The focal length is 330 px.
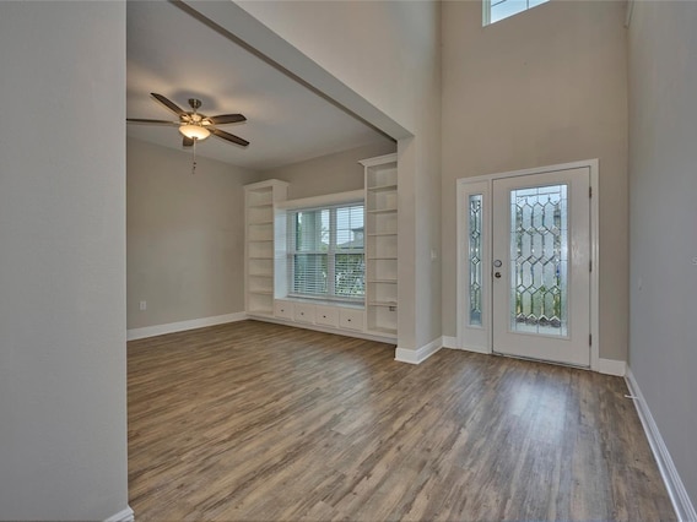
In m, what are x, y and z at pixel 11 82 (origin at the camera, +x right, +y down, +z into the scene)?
(-1.08, -0.57, 1.03)

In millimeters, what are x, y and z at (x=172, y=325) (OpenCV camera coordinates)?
(-2639, 962, 4844)

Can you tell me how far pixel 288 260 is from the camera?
18.8 feet

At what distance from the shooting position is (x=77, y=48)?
1169 millimetres

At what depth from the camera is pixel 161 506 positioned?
1462mm

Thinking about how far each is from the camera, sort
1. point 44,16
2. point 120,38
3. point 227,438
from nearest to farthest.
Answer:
point 44,16 < point 120,38 < point 227,438

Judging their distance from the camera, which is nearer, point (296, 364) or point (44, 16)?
point (44, 16)

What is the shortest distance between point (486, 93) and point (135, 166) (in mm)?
4638

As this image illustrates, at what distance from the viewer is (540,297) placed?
3.51 metres

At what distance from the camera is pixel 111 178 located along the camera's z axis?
126cm

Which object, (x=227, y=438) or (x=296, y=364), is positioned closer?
(x=227, y=438)

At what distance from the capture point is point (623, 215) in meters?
3.11

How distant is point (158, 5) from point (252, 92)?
1.16m

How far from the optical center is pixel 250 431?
2.09 meters

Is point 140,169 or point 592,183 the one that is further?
point 140,169

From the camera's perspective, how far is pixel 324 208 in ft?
17.3

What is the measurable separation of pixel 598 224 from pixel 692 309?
2.12 meters

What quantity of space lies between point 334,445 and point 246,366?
168 cm

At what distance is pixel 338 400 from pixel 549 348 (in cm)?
235

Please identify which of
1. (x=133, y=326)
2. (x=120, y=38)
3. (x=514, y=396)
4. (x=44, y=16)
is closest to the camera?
(x=44, y=16)

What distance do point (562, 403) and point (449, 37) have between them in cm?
424

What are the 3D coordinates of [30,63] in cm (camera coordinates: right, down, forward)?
(-106, -66, 106)

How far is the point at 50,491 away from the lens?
1117mm
